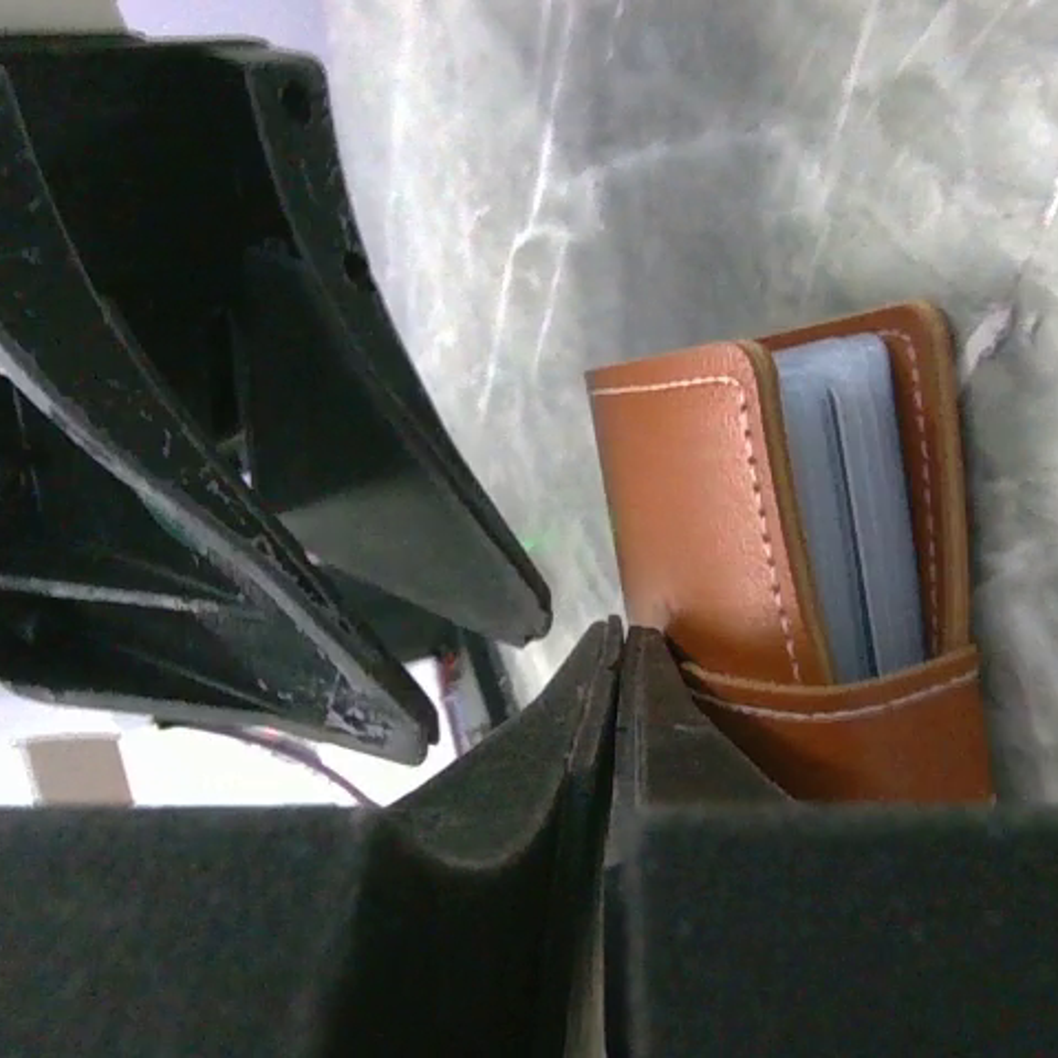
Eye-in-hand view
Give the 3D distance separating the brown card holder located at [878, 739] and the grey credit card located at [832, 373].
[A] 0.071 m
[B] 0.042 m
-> B
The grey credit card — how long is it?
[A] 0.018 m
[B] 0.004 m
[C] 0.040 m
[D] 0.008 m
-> C
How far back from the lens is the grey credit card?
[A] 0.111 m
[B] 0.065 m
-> A
